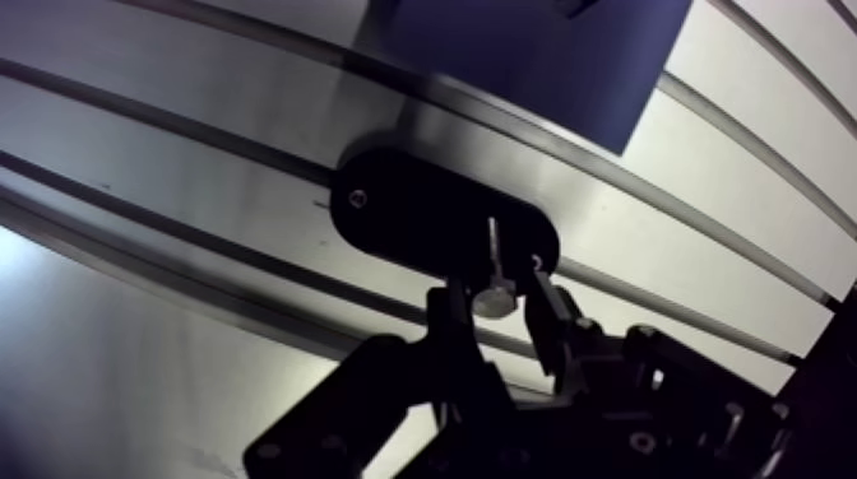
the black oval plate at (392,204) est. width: 4.4 centimetres.
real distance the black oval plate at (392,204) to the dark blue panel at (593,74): 10.3 centimetres.
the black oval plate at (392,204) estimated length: 10.4 centimetres.
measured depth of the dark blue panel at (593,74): 12.0 centimetres.
